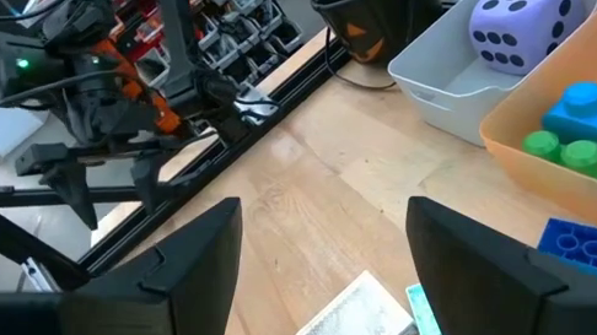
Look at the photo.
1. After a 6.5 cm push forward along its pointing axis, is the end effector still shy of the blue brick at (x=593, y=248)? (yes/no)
yes
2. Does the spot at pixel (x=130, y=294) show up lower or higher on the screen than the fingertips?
lower
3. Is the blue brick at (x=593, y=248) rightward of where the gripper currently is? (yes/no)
yes
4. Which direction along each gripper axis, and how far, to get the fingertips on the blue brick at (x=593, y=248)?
20.6 cm to the right / 10.9 cm down / 13.6 cm forward
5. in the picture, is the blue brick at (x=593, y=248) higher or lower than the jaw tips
lower
